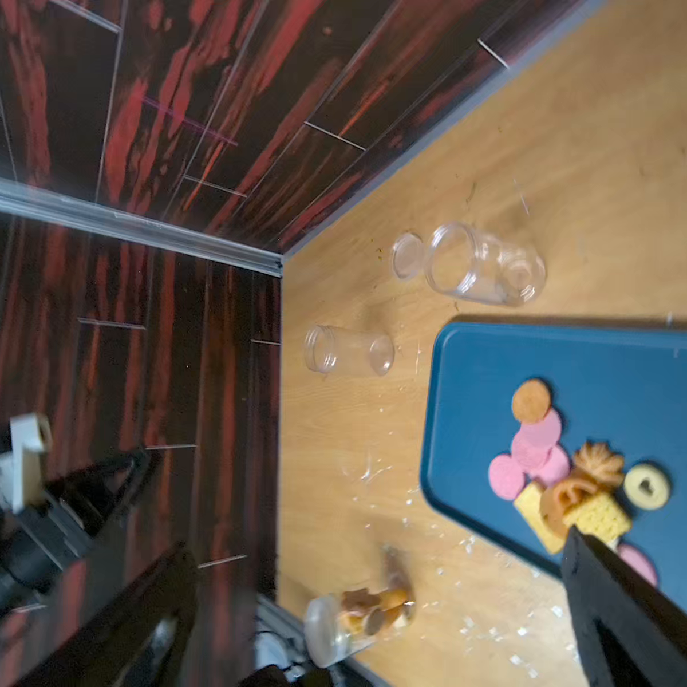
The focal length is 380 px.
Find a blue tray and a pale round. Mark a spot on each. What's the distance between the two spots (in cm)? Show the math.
Blue tray: pixel (654, 392), depth ≈ 31.8 cm
Pale round: pixel (646, 485), depth ≈ 31.2 cm
Gap across the image ≈ 7.0 cm
Depth gap = 31.8 - 31.2 = 0.6 cm
Straight-line distance = √(gap across the image² + depth gap²) = √(7.0² + 0.6²) = 7.0 cm
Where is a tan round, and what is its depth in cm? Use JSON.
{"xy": [532, 397], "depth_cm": 39.4}
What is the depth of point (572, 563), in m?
0.093
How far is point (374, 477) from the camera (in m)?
0.593
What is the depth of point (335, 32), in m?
0.429
